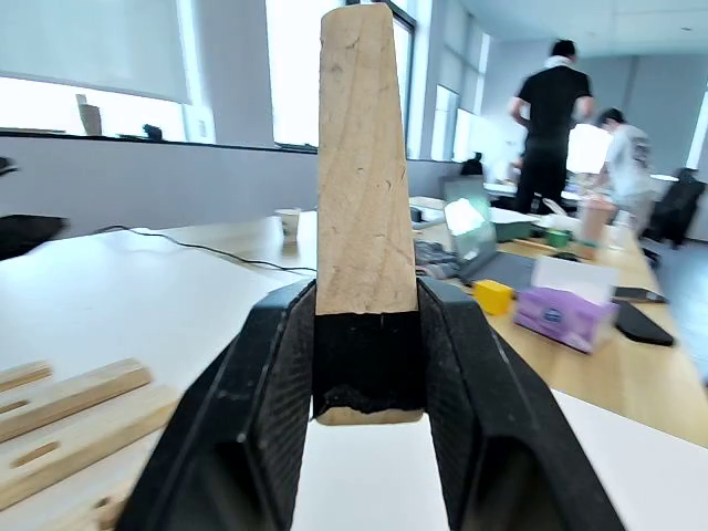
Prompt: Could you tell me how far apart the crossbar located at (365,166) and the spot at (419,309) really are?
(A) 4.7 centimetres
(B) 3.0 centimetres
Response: (A)

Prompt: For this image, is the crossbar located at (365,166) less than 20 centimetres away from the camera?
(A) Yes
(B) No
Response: (A)

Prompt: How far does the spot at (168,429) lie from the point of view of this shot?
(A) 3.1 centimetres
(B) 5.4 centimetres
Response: (B)

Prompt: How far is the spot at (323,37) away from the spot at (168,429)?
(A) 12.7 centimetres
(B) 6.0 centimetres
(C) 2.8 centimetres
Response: (A)

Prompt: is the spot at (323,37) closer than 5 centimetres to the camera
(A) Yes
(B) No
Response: (B)

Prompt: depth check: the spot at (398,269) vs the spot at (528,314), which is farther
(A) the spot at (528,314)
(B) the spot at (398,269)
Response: (A)

